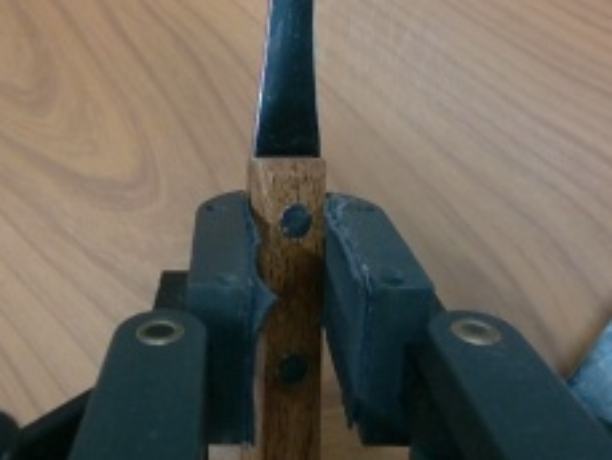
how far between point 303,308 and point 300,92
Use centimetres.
3.4 cm.

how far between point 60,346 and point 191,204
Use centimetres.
5.1 cm.

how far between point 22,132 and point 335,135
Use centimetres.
9.4 cm.

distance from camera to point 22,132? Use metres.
0.167 m.

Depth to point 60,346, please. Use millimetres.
148 mm.

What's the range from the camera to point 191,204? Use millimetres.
153 mm.

